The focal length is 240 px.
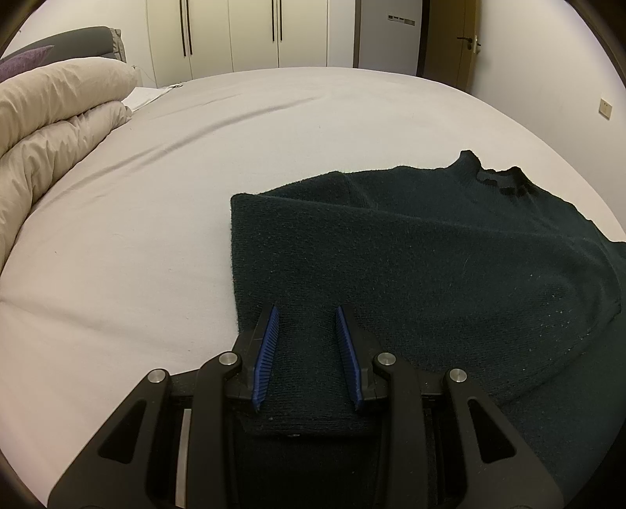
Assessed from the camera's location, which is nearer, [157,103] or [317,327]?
[317,327]

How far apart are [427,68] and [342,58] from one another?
102.3cm

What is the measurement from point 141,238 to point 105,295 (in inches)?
2.19

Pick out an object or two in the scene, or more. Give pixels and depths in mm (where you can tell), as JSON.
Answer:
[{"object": "sweater", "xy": [411, 266], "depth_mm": 131}, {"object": "bed", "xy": [195, 176], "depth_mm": 214}, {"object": "rolled duvet", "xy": [51, 129]}]

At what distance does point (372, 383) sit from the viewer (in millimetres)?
68

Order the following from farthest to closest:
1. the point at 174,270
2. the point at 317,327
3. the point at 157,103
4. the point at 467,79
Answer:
1. the point at 467,79
2. the point at 157,103
3. the point at 174,270
4. the point at 317,327

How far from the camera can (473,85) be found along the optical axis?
136.9 cm

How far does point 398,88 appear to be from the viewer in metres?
0.573

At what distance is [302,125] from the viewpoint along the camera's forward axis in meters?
0.295

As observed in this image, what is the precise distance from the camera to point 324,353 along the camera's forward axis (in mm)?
100

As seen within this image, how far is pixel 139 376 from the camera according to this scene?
0.309ft

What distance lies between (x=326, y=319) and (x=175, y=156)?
10.47 inches

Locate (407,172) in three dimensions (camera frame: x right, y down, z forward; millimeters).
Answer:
(91, -72, 194)

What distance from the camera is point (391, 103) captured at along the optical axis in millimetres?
410

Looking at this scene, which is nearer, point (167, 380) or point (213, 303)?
point (167, 380)

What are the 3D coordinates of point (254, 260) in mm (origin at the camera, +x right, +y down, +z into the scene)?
(-28, 4, 131)

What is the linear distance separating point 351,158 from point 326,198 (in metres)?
0.096

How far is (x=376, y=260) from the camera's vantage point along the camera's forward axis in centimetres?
13.2
